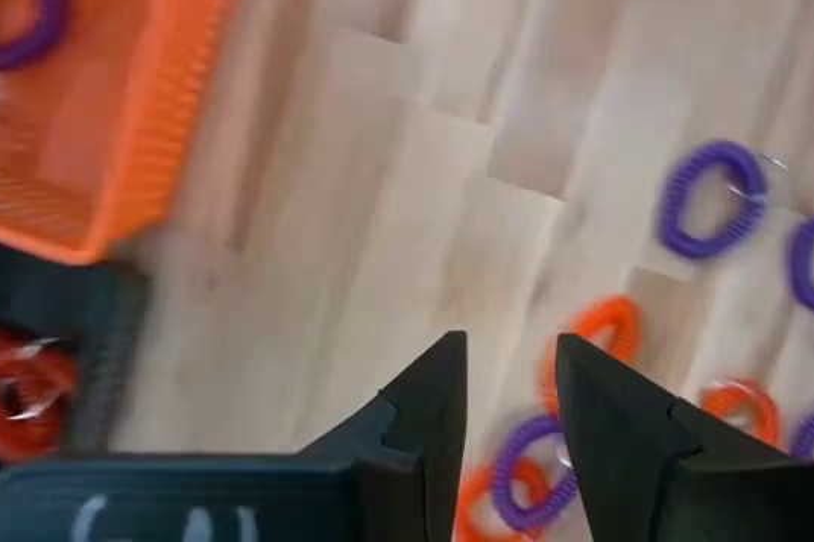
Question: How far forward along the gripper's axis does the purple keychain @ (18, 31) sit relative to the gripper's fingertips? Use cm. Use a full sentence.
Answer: The axial distance from the jaws to the purple keychain @ (18, 31) is 13.0 centimetres.

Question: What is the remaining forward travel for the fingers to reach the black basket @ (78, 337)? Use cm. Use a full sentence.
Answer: Moving straight along its axis, the tool tip reaches the level of the black basket @ (78, 337) after 9.8 centimetres.

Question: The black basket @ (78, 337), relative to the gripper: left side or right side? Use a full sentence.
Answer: To bring the tool in line with the black basket @ (78, 337), nudge it left.

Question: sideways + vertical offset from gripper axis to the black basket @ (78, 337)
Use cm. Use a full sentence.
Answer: To line the gripper up with the black basket @ (78, 337) in its own frame, it should move 18.9 centimetres to the left and 4.6 centimetres down.

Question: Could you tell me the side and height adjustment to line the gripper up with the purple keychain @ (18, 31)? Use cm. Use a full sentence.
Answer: To center the purple keychain @ (18, 31) on the tool axis, the gripper moves 20.2 centimetres to the left and 8.1 centimetres up.

